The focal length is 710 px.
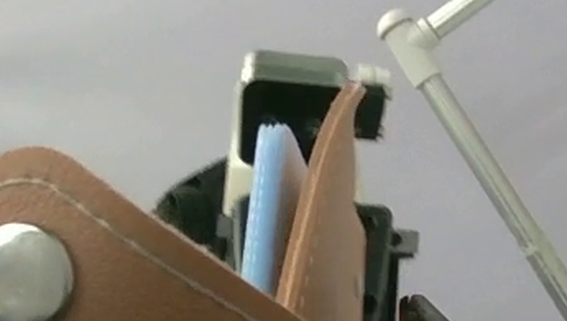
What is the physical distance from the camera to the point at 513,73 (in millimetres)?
683

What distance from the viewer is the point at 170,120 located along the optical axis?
766mm

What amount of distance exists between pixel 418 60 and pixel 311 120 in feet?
0.940

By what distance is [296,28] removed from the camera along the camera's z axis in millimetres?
738

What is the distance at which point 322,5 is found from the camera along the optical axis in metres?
0.733

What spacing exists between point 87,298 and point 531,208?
0.660 metres

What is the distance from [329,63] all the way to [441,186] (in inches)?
16.84

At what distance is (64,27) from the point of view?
0.805 metres

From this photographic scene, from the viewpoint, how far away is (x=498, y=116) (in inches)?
26.92

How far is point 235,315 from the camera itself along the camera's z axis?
6.7cm

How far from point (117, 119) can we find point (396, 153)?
0.302m

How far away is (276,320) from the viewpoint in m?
0.070

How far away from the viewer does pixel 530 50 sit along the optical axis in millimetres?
680

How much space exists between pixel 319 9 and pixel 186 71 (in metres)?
0.154

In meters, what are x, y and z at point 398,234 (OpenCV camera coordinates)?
(0.045, 0.029, 0.276)

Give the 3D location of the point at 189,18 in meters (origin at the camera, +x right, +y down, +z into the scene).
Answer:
(-0.096, -0.146, 0.769)

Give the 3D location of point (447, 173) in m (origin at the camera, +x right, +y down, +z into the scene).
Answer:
(0.162, 0.013, 0.691)

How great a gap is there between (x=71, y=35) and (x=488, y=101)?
0.451 m
